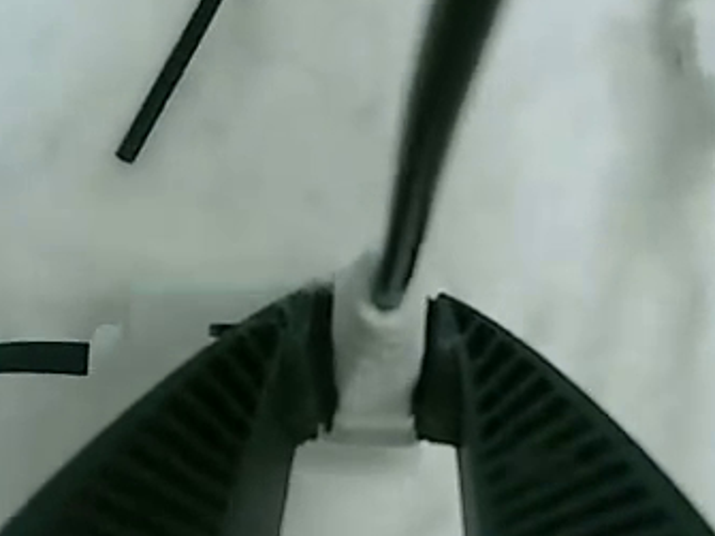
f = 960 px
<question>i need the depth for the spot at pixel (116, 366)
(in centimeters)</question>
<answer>15.4 centimeters</answer>
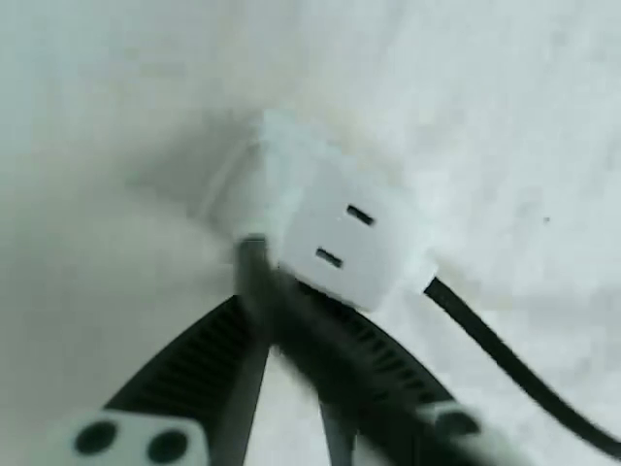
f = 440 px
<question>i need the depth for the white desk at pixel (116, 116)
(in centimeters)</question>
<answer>10.9 centimeters</answer>
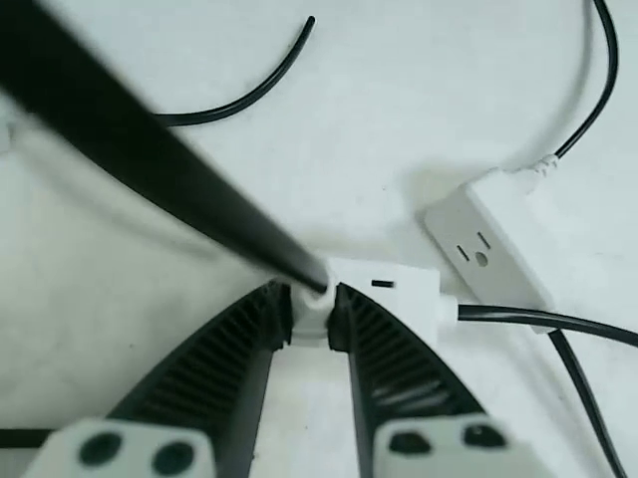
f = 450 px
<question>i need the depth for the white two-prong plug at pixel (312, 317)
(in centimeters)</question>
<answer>12.7 centimeters</answer>
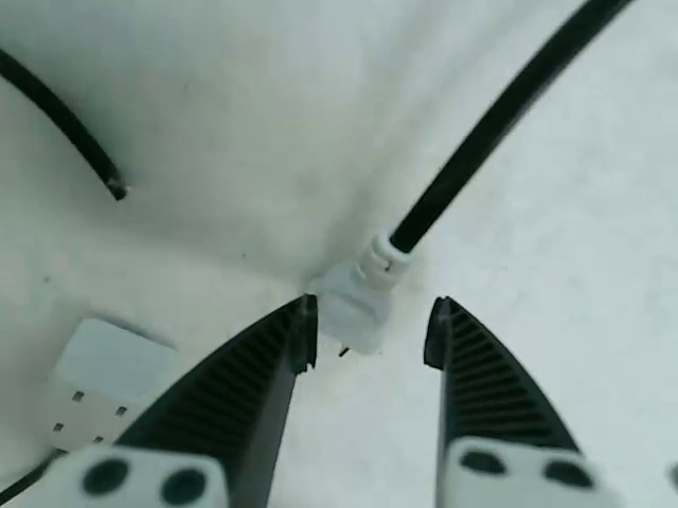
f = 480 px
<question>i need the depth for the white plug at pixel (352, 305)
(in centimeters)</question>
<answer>12.7 centimeters</answer>
